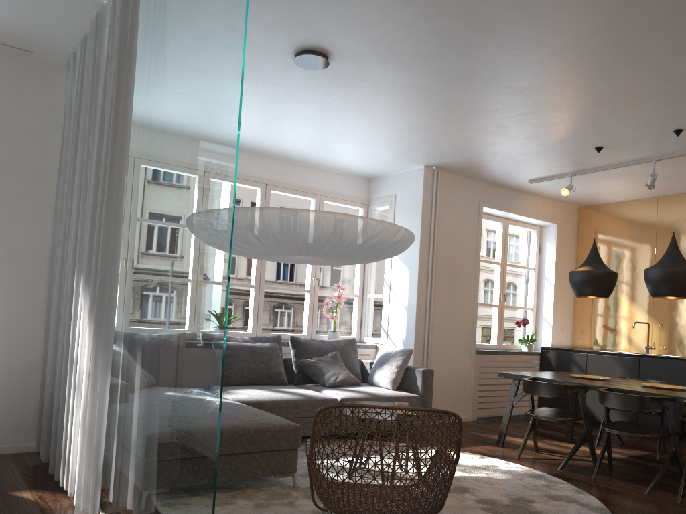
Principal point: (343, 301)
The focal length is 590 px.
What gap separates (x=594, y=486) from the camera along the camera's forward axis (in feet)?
13.7

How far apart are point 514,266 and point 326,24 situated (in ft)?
16.1

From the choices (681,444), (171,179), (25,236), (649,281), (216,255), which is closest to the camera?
(216,255)

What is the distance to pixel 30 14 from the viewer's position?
11.7ft

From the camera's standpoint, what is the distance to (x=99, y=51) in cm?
337

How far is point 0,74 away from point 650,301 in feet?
22.9

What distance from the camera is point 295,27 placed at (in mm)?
3514

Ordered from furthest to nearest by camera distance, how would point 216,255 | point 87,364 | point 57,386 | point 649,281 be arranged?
point 649,281 → point 57,386 → point 87,364 → point 216,255

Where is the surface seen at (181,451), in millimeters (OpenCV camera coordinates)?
(-602, 561, 2213)

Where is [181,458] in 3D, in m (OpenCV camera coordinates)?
(-0.60, 0.59, 2.21)

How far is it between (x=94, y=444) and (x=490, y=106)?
365 cm

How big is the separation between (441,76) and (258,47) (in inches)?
49.4

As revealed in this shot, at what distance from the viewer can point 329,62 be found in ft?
12.8

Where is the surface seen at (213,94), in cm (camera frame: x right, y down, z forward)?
(-48, -77, 220)

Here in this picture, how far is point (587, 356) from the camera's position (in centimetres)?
701

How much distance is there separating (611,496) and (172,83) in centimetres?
366

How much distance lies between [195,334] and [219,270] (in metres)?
0.29

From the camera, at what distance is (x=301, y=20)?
11.3 ft

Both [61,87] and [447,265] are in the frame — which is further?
[447,265]

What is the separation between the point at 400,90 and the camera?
14.3 feet

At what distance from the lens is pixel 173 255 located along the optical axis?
8.00 ft

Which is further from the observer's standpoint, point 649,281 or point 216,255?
point 649,281

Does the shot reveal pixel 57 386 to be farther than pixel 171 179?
Yes
